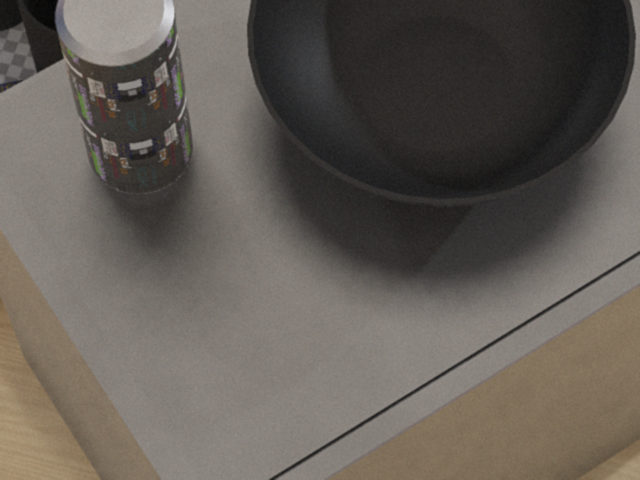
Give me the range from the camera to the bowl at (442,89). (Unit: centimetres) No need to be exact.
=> 101 cm from the camera.
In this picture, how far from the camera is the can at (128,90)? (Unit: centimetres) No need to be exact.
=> Roughly 90 cm from the viewpoint.
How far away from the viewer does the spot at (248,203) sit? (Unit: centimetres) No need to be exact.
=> Close to 99 cm.
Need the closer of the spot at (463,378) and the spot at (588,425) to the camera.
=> That's the spot at (463,378).
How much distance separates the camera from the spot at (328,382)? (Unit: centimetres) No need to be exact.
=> Depth: 95 cm.
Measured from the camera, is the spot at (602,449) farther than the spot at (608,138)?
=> Yes
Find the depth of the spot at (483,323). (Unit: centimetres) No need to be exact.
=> Roughly 96 cm from the viewpoint.
